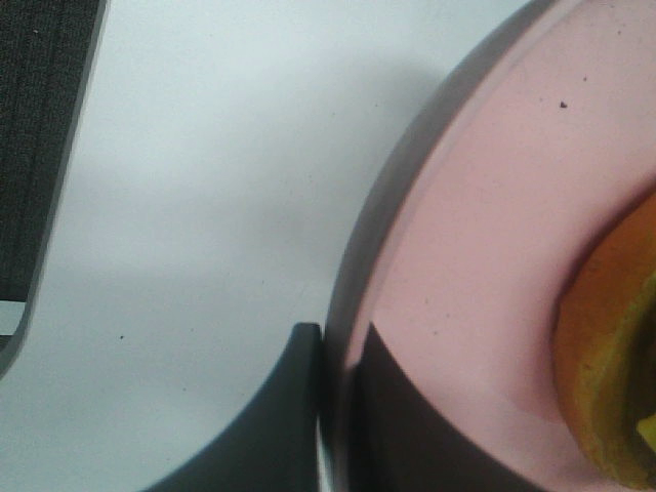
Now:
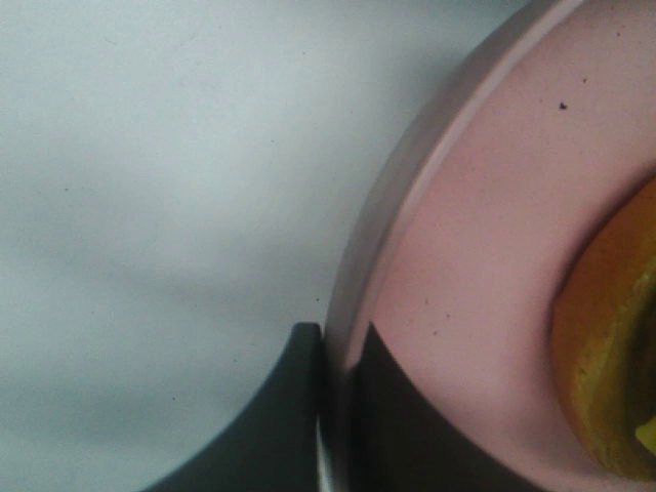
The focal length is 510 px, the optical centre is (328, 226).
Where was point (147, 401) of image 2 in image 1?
hidden
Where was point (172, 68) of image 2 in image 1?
[425, 22]
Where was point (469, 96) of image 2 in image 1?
moved
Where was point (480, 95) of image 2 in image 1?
moved
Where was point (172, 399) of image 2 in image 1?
hidden
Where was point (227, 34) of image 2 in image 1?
out of view
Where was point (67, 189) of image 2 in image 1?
[370, 118]
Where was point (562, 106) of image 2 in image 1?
moved
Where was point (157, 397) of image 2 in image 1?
hidden
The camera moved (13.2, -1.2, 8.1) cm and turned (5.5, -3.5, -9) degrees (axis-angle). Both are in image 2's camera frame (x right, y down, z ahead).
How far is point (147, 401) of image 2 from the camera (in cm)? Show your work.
In image 1: hidden, so can't triangulate
Estimated depth ≈ 21.1 cm
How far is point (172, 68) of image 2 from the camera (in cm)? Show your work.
In image 1: (425, 22)
Lens distortion: small
With the camera's turn undone = (425, 22) rotated by (-5.5, 3.5, 9) degrees = (481, 94)
Shift in x = 481 − 172 = 309 px
Pixels from centre = 481 − 328 = 153 px
Depth = (focal length × move right − pixels from centre × move ahead) / shift = (510 × 13.2 − 153 × 8.1) / 309 = (6732 − 1239.3) / 309 = 5492.7 / 309 = 17.8 cm
